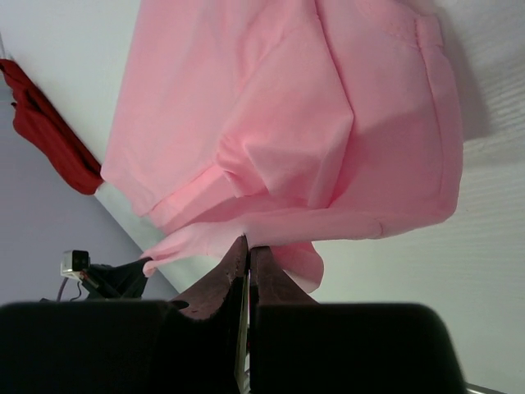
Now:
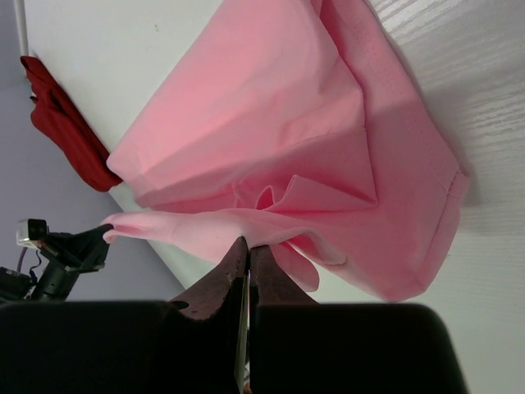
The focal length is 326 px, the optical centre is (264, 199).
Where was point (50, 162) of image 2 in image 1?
[37, 171]
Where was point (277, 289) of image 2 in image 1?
on the gripper
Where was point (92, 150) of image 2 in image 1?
[71, 148]
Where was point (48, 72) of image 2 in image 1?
[25, 74]
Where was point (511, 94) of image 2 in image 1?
out of view
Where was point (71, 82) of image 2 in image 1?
[45, 79]
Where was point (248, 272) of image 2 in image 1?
on the gripper
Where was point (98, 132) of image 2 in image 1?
[76, 130]
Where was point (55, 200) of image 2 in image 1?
[43, 209]
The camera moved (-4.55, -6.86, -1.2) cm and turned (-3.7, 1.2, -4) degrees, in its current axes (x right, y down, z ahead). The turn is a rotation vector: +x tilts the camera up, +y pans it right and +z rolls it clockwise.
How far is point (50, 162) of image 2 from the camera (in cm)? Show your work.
Match in image 1: (37, 171)
Lens distortion: small
With the camera's turn undone = (37, 171) rotated by (3.7, -1.2, 4) degrees = (28, 133)
Shift in y = 133 - 162 = -29 px
Pixels from centre = 133 - 199 = -66 px
Depth = (focal length * move down - pixels from centre * move ahead) / shift = (326 * (-6.86) - (-66) * (-1.2)) / (-29) = (-2236.36 - 79.2) / (-29) = -2315.56 / (-29) = 79.8 cm
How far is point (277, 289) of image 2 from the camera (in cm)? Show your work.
Match in image 1: it moves with the camera, so can't triangulate
Depth: about 8.4 cm
